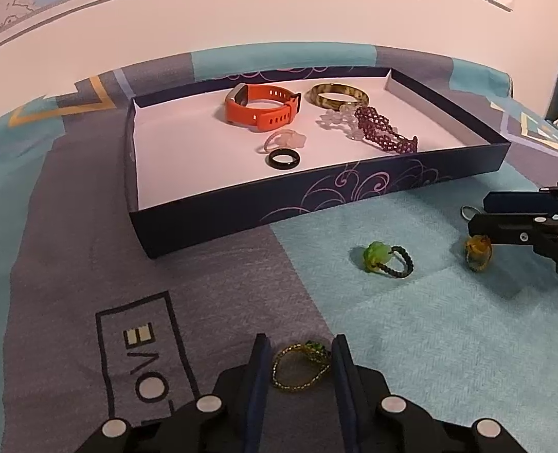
- measured depth of the blanket @ x=400, y=345: 125 millimetres
- distance from camera to the orange watch @ x=259, y=111: 244 millimetres
- depth excess of pixel x=478, y=47 over pixel x=442, y=401: 341 millimetres
- farther from camera (the tray @ x=323, y=191 vs pixel x=491, y=397): the tray @ x=323, y=191
- pixel x=89, y=160 vs pixel x=365, y=23 closest: pixel x=89, y=160
